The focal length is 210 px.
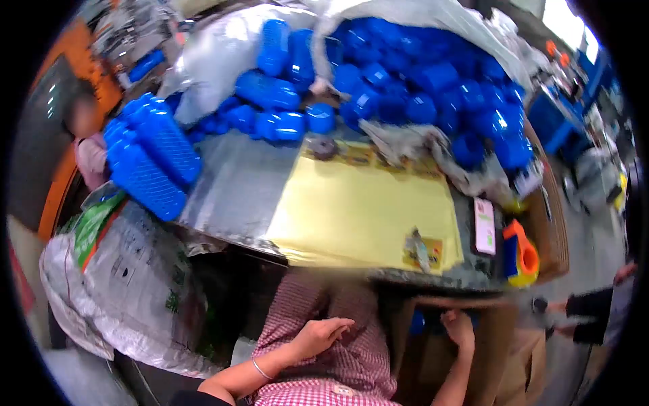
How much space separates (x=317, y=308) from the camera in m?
0.502

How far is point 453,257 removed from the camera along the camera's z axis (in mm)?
430

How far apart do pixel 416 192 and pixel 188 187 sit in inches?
28.27

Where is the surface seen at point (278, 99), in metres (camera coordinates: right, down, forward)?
(-0.155, -0.370, 0.609)

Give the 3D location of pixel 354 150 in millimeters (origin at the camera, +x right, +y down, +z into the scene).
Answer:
(89, -179, 598)

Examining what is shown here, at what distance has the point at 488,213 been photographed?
0.460 m

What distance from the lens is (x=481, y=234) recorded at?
1.433ft

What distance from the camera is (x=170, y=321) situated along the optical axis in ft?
1.789

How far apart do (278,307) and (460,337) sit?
48.6cm

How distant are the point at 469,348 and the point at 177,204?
0.929 meters

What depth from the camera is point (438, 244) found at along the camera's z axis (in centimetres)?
44.7

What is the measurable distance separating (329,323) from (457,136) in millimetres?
608

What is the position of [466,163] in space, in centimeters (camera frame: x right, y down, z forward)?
(42.4, -14.4, 50.7)

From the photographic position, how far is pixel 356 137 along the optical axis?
0.612 m

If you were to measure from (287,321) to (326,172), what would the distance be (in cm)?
41.0

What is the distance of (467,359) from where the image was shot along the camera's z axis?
29.3cm

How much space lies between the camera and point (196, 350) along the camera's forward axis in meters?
0.711

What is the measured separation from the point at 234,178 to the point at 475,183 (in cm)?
67.8
